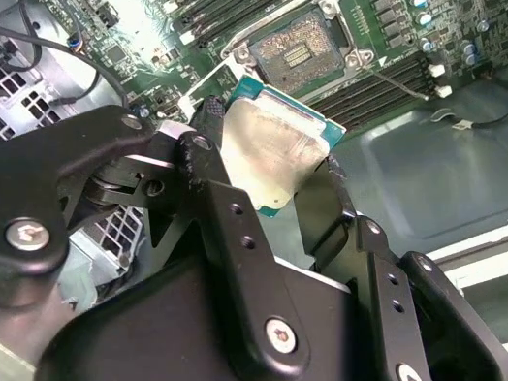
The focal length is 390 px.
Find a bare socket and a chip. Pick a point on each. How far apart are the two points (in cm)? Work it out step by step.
Bare socket: pixel (300, 47), depth ≈ 29.2 cm
Chip: pixel (272, 148), depth ≈ 14.5 cm
Gap across the image ≈ 9.1 cm
Depth gap = 29.2 − 14.5 = 14.7 cm
Total distance = √(gap across the image² + depth gap²) = √(9.1² + 14.7²) = 17.3 cm
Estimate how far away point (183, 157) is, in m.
0.105
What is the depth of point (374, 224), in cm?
12.3
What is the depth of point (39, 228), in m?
0.062
